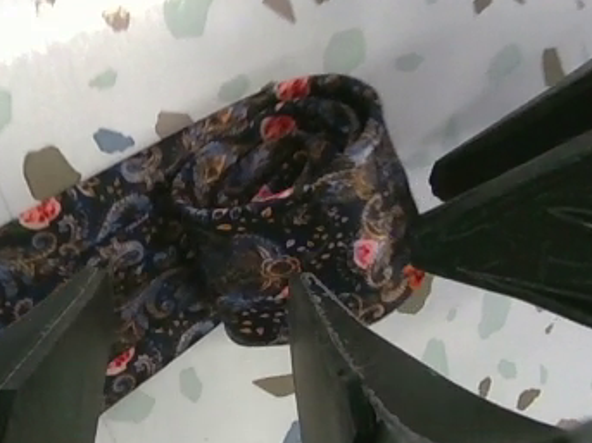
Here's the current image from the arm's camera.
Along the camera's viewing axis, point (206, 342) is 21.5 cm out.
The camera sees point (347, 97) at a depth of 19.6 cm.
Point (170, 442) is at a depth of 21.2 cm.
The z-distance from the camera to point (304, 95) is 20.2 cm.
The distance between the lens and point (142, 271) is 19.4 cm.
In the comparison between point (220, 343) and point (494, 185), the closer to the camera is point (494, 185).
A string stretched from point (206, 342) to point (142, 271) would measure 3.6 cm.
